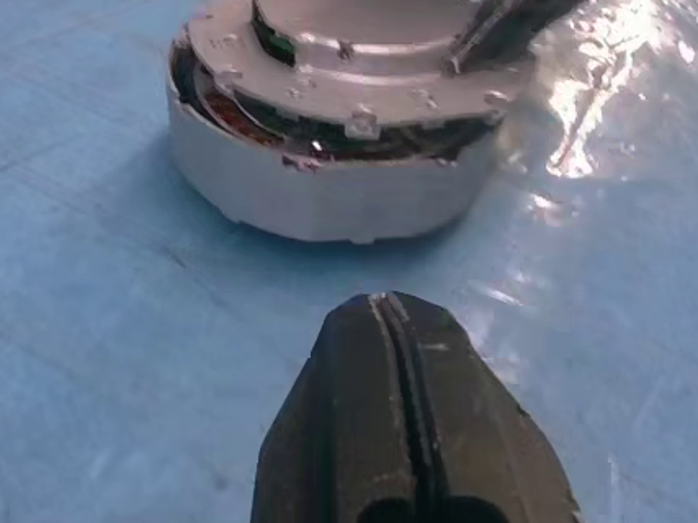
Measured from the camera, the spot at pixel (612,247) is 7 inches away.
The distance between the lens and the spot at pixel (178,277) is 6 inches.
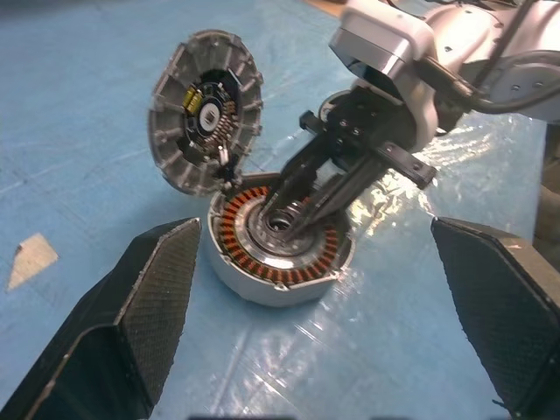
Measured from the camera, the spot at pixel (208,285) is 9 inches away.
The distance between the lens and the spot at pixel (343,344) is 8 inches.
